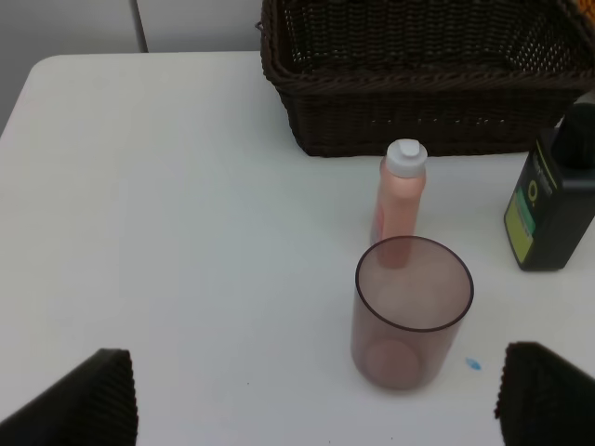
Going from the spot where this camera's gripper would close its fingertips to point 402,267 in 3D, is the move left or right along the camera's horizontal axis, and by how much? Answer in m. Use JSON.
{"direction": "right", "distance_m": 0.063}

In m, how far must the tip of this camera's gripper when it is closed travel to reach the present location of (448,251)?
0.24

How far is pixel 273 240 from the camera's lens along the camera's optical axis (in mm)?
486

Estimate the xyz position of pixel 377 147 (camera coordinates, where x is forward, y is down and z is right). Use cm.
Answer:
(53.7, -7.5, 7.1)

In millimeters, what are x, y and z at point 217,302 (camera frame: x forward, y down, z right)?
(445, 60, -68)

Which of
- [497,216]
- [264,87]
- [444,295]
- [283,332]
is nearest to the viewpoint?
[444,295]

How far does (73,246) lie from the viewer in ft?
1.58

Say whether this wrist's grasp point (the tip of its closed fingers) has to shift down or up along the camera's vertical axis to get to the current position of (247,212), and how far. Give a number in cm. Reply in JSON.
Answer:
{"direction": "up", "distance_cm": 4.3}

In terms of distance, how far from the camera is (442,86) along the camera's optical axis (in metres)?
0.46

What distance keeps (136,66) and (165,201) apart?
0.719ft

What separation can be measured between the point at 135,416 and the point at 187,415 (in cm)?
28.3

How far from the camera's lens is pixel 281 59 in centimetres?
52.4

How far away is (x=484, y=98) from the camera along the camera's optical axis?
0.47 meters

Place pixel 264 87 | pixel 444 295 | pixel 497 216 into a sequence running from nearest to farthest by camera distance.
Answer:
pixel 444 295 < pixel 497 216 < pixel 264 87

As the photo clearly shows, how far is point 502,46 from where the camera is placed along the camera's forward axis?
63.3 centimetres

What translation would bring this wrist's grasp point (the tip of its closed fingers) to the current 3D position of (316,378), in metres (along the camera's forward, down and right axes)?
(0.281, 0.079, 0.006)

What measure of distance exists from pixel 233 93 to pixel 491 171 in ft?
0.93

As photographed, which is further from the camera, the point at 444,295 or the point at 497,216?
the point at 497,216

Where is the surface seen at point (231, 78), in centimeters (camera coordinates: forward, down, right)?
(63.5, -16.6, -8.1)

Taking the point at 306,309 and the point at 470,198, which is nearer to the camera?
the point at 306,309

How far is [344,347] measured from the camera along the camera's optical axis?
0.42m

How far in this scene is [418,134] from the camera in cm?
52.1

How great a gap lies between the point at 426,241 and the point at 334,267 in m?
0.12

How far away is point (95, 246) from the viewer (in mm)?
481

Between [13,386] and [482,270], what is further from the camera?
[482,270]

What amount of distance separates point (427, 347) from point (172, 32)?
0.52 metres

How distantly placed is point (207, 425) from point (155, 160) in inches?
10.67
